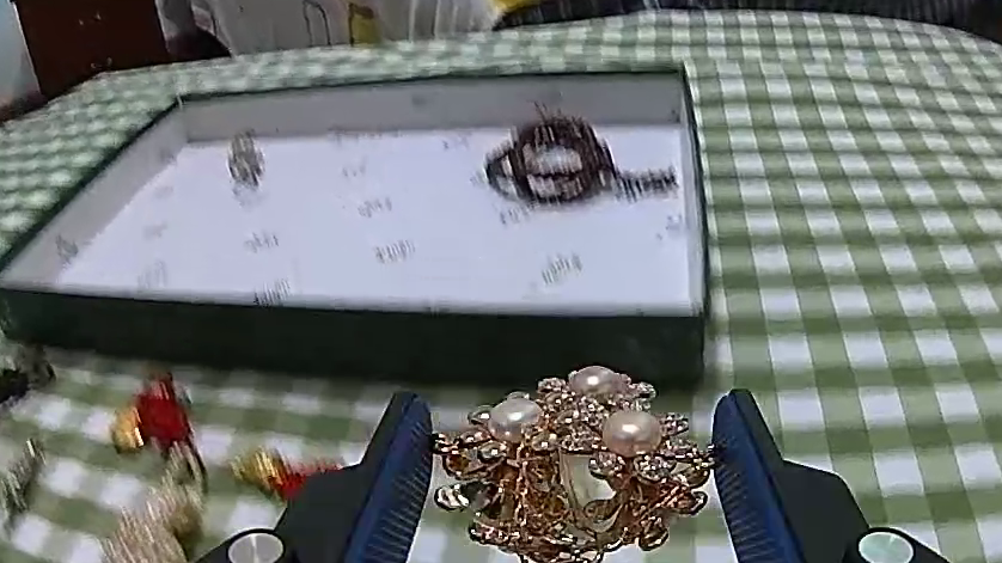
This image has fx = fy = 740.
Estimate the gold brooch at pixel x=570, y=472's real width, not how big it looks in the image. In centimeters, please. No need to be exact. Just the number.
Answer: 4
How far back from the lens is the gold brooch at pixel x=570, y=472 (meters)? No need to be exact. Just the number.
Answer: 0.11
